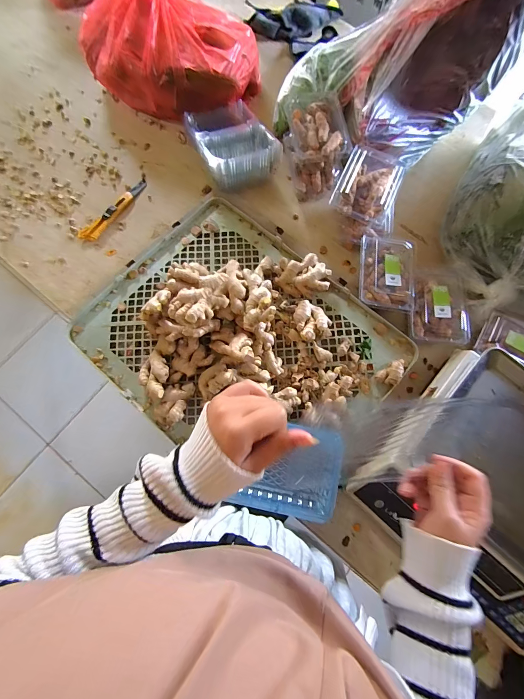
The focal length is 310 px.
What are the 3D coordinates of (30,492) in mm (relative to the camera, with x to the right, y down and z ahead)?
(-859, 530, 1134)

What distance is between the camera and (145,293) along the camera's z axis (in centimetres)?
56.8

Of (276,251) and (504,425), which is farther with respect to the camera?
(276,251)

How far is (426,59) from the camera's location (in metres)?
0.520

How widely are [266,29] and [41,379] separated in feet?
4.746

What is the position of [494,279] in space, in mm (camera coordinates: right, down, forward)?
(416, -124, 546)

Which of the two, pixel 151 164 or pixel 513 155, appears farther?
pixel 151 164

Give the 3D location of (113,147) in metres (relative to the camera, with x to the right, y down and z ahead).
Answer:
(-0.324, -0.441, 0.666)

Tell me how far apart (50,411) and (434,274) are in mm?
1528

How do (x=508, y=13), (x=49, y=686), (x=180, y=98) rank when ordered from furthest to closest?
(x=180, y=98) → (x=508, y=13) → (x=49, y=686)

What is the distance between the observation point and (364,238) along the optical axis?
557mm

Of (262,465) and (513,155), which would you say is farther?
(513,155)

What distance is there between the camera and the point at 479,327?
1.799 ft

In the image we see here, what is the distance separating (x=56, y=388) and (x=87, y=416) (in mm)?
291

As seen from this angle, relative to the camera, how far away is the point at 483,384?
0.468m

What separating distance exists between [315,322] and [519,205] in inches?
14.27

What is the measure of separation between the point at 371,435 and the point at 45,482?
124.0 centimetres

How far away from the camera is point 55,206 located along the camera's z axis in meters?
0.631

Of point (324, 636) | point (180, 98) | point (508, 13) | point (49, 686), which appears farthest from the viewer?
point (180, 98)

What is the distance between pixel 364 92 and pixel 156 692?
0.815 metres

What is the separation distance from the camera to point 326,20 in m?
0.746

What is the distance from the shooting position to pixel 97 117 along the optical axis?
687mm

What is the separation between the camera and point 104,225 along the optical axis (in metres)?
0.616
